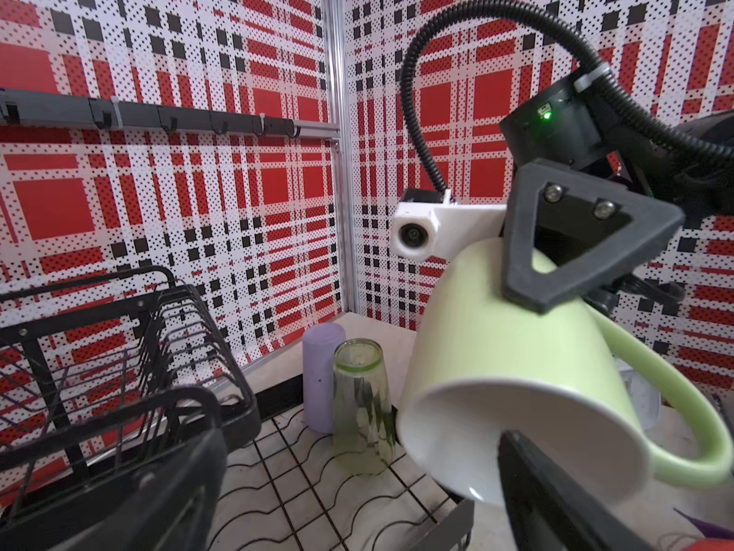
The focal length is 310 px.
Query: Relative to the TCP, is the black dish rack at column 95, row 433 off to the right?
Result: No.
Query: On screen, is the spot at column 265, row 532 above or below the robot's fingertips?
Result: In the picture, the spot at column 265, row 532 is below the robot's fingertips.
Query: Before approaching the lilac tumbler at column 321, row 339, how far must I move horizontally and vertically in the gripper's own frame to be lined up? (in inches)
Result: To line the gripper up with the lilac tumbler at column 321, row 339 in its own frame, it should move 2.0 inches to the left and 7.3 inches down.
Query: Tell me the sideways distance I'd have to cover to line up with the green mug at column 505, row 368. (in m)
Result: Measured sideways from the fingers, the position of the green mug at column 505, row 368 is 0.046 metres to the right.
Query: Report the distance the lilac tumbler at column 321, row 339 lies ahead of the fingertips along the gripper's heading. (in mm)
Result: In the gripper's forward direction, the gap from the tips to the lilac tumbler at column 321, row 339 measures 284 millimetres.
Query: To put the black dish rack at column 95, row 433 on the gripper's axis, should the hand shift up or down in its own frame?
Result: To aim directly at the black dish rack at column 95, row 433, the end effector must shift, in its own frame, down.
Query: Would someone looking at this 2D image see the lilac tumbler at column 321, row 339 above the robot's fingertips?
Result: Yes.
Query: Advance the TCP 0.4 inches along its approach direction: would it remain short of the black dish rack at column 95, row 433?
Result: Yes.
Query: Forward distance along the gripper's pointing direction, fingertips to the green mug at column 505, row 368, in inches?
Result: The approach depth from the fingertips to the green mug at column 505, row 368 is about 0.5 inches.
